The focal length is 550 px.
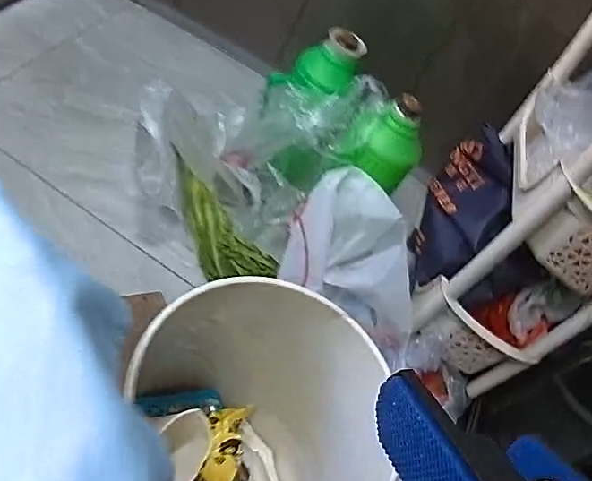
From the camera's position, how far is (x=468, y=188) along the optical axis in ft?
3.019

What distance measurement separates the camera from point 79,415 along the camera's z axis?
0.643ft

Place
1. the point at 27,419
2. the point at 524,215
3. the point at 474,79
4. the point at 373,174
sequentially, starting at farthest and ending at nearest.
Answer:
the point at 474,79 > the point at 373,174 > the point at 524,215 > the point at 27,419

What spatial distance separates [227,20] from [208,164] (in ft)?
1.657

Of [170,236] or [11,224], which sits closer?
[11,224]

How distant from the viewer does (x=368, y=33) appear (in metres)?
1.173

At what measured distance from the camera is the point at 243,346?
0.461 meters

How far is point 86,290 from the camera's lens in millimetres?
243

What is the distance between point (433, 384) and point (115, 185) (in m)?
0.692

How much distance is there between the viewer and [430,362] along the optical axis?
938mm

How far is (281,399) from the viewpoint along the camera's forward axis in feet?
1.606

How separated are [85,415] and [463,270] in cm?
72.3

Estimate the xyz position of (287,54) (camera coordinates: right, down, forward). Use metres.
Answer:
(-0.007, -0.449, 1.289)

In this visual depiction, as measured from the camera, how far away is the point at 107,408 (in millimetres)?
206

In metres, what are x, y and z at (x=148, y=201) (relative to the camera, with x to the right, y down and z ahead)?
(-0.273, -0.074, 0.996)

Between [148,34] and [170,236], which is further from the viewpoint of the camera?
[148,34]

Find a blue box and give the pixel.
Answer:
[182,401]

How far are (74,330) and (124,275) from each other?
698 millimetres
